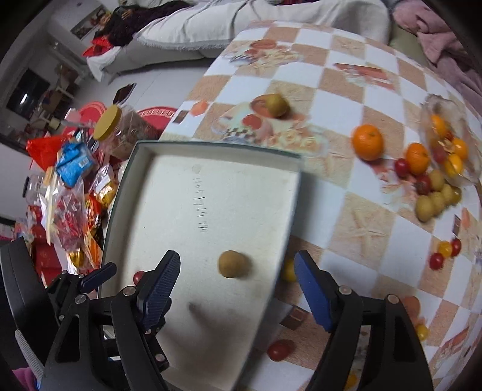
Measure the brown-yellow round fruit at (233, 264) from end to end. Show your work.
Actual size ≈ 2.5 cm
Endpoints: (233, 250), (233, 277)
Size in pixels = 277 − 250 = 27 px
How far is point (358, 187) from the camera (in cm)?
16.0
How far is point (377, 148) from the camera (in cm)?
13.7
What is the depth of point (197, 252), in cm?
19.0
